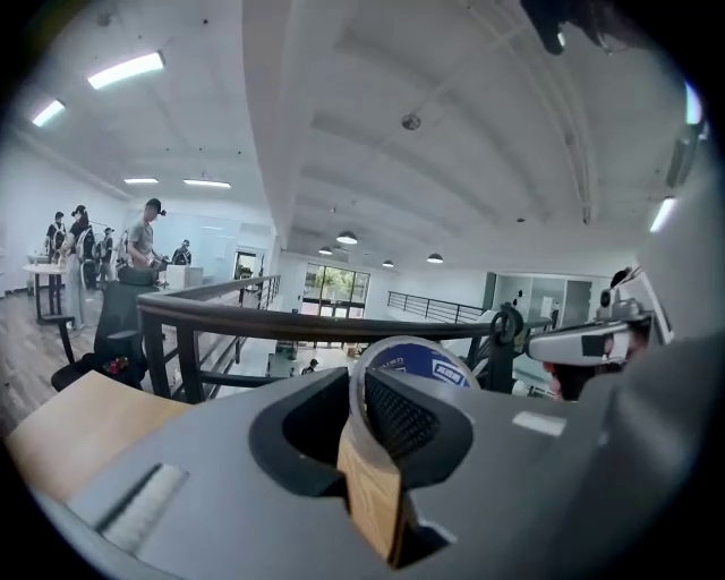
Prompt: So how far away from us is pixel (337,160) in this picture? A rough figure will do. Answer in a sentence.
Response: From the viewpoint of this photo, pixel (337,160) is 130 in away.

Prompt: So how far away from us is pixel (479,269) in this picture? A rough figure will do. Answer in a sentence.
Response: From the viewpoint of this photo, pixel (479,269) is 218 in away.

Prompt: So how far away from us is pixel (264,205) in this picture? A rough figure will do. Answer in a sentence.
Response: From the viewpoint of this photo, pixel (264,205) is 176 in away.

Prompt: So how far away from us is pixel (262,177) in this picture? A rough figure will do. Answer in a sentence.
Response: From the viewpoint of this photo, pixel (262,177) is 64 in away.

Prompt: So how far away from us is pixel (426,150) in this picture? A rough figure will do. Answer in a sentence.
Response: From the viewpoint of this photo, pixel (426,150) is 104 in away.

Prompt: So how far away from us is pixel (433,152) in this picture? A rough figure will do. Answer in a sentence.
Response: From the viewpoint of this photo, pixel (433,152) is 104 in away.

